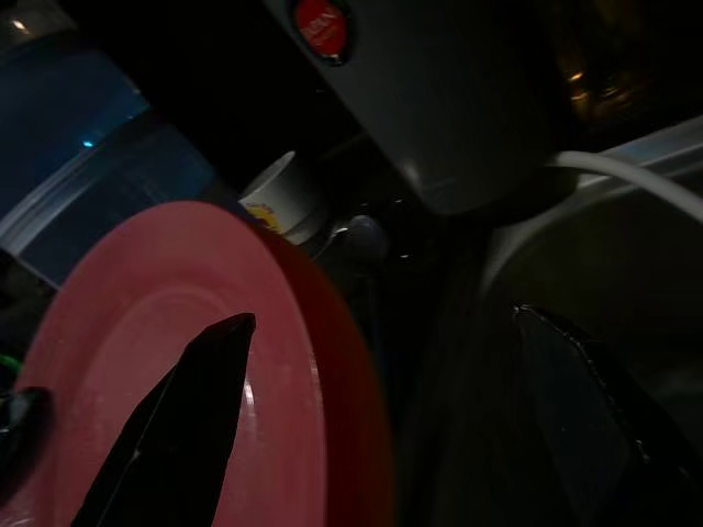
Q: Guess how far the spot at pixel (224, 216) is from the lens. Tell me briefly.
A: It's 0.164 m away.
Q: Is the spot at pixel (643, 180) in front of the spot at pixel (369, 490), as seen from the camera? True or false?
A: false
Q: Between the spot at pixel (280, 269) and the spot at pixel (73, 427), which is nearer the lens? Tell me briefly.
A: The spot at pixel (280, 269) is the nearer one.
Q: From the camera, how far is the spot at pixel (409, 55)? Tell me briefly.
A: About 0.257 m from the camera.
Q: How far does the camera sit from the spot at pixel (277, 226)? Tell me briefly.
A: It's 0.494 m away.
